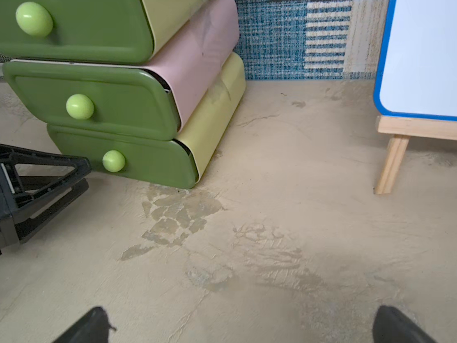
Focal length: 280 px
Straight-line range from the fingertips to the round pale green knob at column 35, row 21: 0.27m.
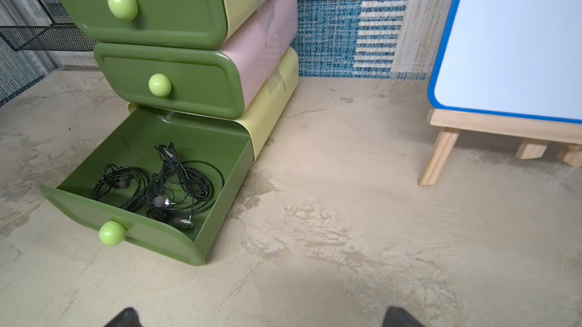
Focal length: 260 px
Straight-line range from the fingertips to the top drawer at column 180, row 0: 0.24m.
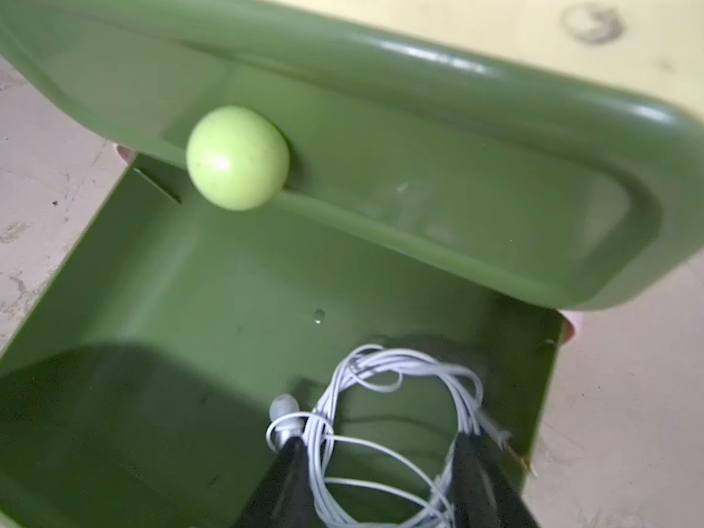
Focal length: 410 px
Straight-line range from the fingertips to the round light-green knob at column 239, row 150: 0.08m.
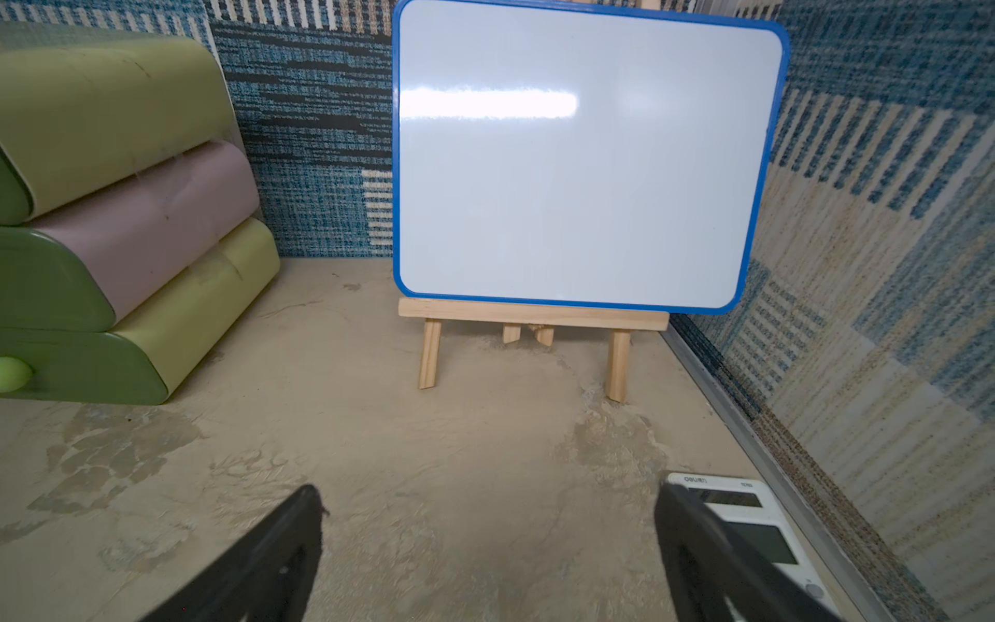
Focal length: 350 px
Straight-line range from the fingertips to the blue-framed whiteboard at column 585, row 122: 0.27m.
